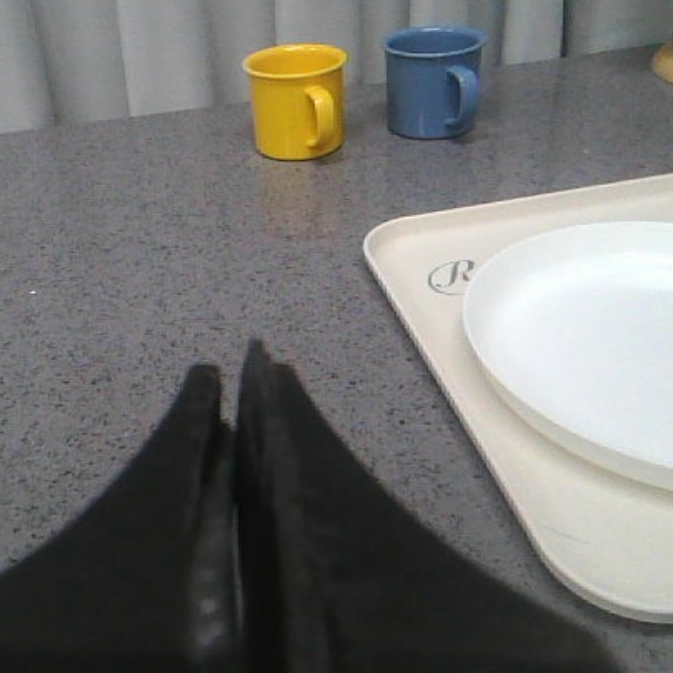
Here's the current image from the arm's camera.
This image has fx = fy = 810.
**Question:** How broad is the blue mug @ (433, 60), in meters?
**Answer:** 0.071 meters

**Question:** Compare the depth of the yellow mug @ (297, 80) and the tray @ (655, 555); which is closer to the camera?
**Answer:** the tray

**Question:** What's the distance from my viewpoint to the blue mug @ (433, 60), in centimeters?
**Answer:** 58.6 centimeters

